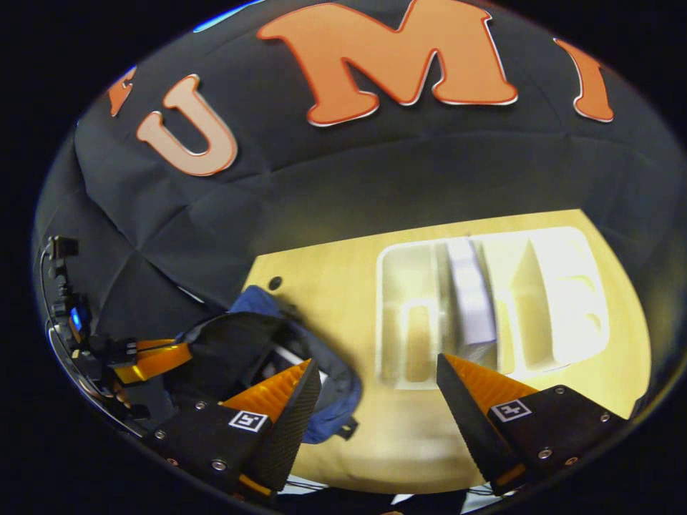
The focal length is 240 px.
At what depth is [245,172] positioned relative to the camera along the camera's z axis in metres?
0.453

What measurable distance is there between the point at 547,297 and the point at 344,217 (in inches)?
19.51

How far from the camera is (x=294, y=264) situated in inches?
27.58

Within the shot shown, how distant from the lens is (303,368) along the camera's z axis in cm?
12.9

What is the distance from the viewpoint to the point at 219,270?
2.448 ft

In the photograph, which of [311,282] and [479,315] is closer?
[479,315]

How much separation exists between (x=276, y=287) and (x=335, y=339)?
27.6 centimetres

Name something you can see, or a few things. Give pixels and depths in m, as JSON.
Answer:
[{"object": "bookshelf", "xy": [401, 315], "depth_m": 0.441}]

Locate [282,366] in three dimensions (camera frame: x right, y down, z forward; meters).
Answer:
(-0.128, 0.245, 0.404)

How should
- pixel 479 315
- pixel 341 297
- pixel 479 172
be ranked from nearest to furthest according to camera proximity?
pixel 479 315
pixel 479 172
pixel 341 297

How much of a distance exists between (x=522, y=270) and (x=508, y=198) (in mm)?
249

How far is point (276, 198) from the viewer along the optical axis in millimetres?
533

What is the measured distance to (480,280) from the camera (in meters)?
0.221

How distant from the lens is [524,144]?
11.24 inches

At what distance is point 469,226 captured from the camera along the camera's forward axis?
54.4 centimetres

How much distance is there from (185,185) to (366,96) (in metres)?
0.503

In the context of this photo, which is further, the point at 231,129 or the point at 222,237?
the point at 222,237

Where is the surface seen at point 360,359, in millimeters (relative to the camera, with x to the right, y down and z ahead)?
(31, 239, 433)
